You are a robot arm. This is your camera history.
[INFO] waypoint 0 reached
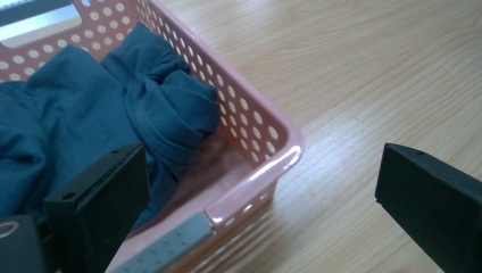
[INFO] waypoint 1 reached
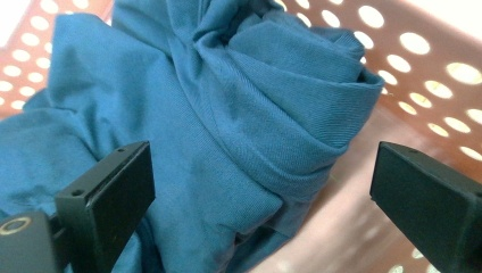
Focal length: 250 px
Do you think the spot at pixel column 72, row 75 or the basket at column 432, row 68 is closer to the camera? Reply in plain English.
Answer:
The basket at column 432, row 68 is closer to the camera.
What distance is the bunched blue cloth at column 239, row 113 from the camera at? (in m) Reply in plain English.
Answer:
I'd estimate 0.098 m.
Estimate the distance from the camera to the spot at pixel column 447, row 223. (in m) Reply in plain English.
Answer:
That's 0.063 m.
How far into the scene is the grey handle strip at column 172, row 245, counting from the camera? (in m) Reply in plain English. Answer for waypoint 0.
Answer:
0.102 m.
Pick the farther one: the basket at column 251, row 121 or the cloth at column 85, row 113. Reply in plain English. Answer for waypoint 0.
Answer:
the cloth
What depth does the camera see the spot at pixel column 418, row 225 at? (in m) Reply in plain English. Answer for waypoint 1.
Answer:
Maybe 0.072 m.
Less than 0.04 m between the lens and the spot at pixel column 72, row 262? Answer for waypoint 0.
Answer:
Nope.
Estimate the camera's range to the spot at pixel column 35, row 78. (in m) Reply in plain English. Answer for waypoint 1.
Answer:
Somewhere near 0.208 m.
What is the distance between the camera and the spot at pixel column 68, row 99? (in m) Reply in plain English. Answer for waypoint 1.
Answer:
About 0.167 m from the camera.
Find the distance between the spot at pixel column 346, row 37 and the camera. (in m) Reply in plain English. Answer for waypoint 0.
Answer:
It's roughly 0.319 m from the lens.
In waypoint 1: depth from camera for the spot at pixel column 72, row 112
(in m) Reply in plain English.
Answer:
0.167 m, roughly.
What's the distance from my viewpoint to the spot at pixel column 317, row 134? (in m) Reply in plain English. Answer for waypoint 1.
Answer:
Roughly 0.083 m from the viewpoint.
